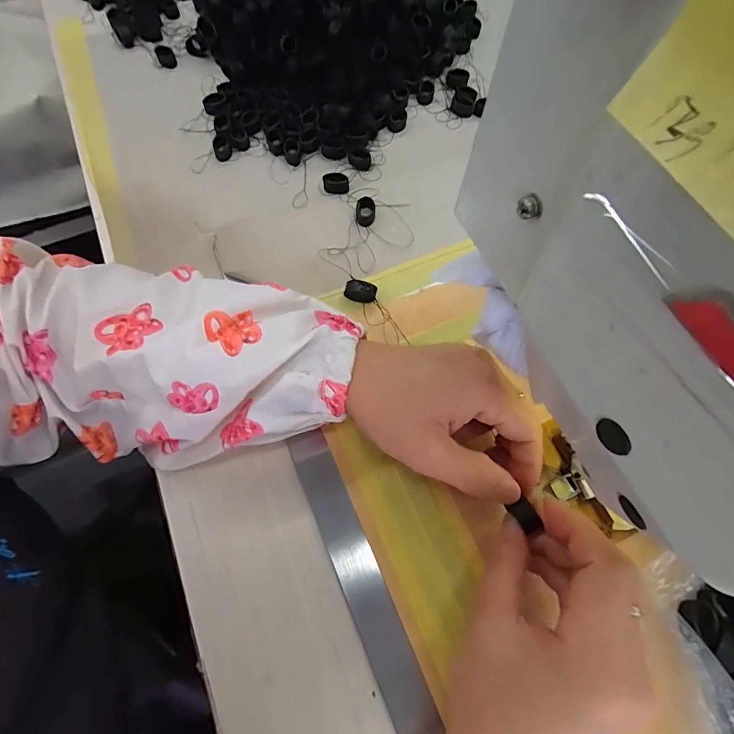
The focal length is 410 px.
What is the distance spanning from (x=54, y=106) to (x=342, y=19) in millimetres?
360

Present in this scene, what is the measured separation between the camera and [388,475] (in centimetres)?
24.0

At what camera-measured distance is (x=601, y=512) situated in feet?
0.74

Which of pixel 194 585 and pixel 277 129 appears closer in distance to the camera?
pixel 194 585

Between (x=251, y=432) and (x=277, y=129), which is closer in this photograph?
(x=251, y=432)

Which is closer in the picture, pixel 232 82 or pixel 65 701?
pixel 65 701

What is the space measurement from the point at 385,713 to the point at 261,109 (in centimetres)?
42.4

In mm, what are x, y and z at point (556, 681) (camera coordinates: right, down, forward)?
(68, 113, 150)

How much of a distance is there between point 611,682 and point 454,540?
9.4 centimetres

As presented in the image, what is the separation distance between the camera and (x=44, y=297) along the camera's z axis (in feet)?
0.69

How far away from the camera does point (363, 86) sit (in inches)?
14.32

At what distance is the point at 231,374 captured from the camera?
0.19m

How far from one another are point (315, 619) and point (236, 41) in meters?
0.45

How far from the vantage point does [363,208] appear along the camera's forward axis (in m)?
0.31

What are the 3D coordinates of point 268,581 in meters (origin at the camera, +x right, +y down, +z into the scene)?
(-0.054, 0.118, 0.227)

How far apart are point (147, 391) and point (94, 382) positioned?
1.20 inches

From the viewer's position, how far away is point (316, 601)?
8.82 inches

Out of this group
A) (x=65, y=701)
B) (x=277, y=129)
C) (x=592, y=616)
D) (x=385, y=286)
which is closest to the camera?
(x=592, y=616)

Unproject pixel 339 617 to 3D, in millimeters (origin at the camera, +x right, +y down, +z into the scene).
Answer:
(-14, 133, 221)

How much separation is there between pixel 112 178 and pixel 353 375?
0.918 ft

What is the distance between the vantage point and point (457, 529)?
23.0 centimetres

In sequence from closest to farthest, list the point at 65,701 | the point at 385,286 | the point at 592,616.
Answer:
1. the point at 592,616
2. the point at 65,701
3. the point at 385,286

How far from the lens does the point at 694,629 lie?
203 mm
